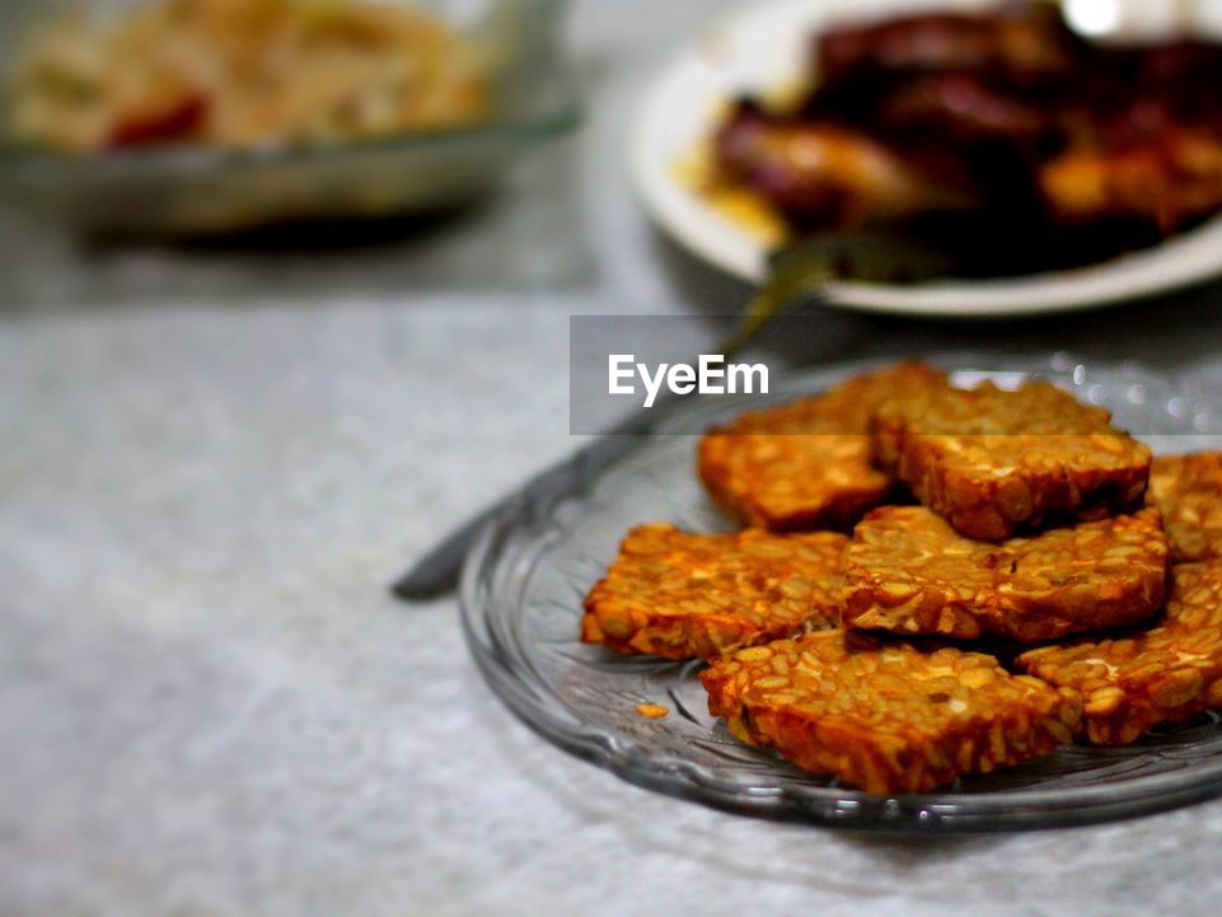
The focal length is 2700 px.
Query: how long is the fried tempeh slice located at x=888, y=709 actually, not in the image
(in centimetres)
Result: 7.0 centimetres
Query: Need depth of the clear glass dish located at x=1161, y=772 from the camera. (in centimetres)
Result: 51.0 centimetres
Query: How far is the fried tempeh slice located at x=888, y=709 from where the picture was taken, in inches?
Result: 20.0 inches
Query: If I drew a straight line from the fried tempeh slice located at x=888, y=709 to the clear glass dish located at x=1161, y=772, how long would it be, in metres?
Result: 0.053 metres
